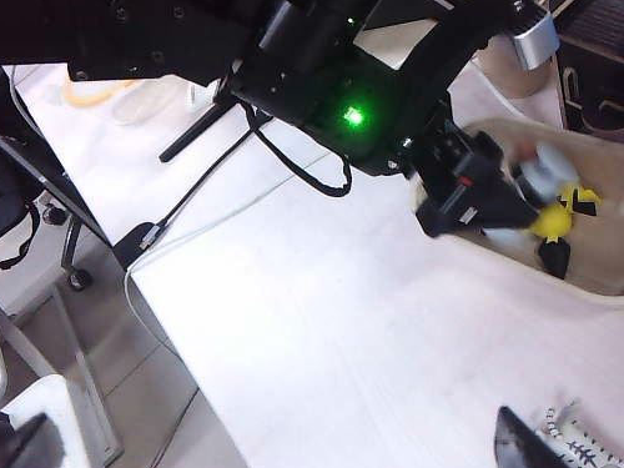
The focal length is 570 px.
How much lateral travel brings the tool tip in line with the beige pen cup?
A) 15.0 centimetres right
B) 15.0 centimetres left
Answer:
A)
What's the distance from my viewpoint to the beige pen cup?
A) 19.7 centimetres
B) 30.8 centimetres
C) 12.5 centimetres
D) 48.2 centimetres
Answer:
D)
